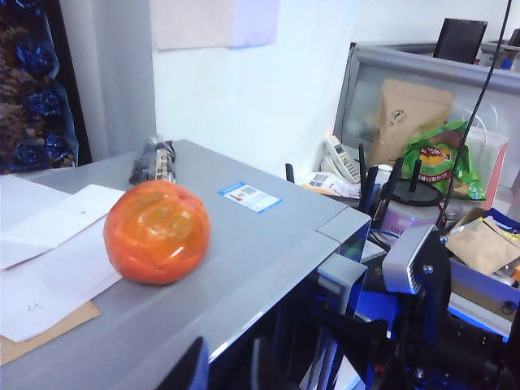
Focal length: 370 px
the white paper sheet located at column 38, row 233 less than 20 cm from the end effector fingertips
no
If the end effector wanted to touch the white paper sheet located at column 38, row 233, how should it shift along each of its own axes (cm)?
18.9 to the left, then 10.4 down, then 19.7 forward
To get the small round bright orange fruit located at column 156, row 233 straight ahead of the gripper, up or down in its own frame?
down
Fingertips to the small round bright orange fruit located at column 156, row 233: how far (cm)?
16.8
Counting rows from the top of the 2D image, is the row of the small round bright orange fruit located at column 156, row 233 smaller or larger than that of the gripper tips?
smaller
